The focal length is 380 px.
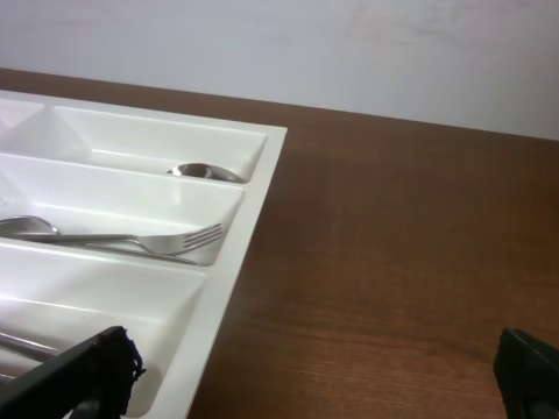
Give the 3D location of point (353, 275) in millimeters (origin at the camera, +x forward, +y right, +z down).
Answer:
(323, 64, 57)

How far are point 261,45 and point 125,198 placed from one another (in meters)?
0.33

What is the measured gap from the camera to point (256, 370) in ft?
0.83

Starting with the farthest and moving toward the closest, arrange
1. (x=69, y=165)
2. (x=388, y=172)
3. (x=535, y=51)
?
(x=535, y=51)
(x=388, y=172)
(x=69, y=165)

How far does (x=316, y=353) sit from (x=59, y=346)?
172 millimetres

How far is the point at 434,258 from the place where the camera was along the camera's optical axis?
1.125ft

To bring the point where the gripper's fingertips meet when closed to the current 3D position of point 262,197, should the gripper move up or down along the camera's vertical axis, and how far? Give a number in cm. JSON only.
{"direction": "up", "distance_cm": 4.5}

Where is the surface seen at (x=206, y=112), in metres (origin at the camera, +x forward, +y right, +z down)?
(0.563, -0.105, -0.142)

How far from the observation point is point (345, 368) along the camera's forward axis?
255 millimetres

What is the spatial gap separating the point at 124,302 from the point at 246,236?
98 millimetres

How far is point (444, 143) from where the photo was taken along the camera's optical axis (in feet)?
1.74

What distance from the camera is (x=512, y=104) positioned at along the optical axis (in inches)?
21.57

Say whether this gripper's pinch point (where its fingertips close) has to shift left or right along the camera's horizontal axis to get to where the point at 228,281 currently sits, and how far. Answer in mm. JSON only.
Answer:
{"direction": "left", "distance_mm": 40}

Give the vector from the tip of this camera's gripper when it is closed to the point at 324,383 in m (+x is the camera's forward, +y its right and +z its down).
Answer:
(0.152, 0.022, 0.080)

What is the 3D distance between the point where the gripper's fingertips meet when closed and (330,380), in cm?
17.5

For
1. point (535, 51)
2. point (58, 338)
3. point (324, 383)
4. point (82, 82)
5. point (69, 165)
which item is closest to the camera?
point (324, 383)

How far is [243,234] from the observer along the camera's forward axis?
283mm

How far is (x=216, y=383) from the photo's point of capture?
0.804 feet

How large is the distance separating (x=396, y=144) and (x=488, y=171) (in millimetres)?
127

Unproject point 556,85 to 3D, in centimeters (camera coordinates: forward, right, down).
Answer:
(52.2, 41.0, -18.4)

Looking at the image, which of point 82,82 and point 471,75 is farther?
point 82,82

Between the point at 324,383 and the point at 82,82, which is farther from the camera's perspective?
the point at 82,82

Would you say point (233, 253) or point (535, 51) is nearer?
point (233, 253)

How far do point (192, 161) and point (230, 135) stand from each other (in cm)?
5.8

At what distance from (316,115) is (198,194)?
0.30 metres

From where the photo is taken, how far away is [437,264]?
1.102ft

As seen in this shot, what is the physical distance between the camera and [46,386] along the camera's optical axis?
6.9cm
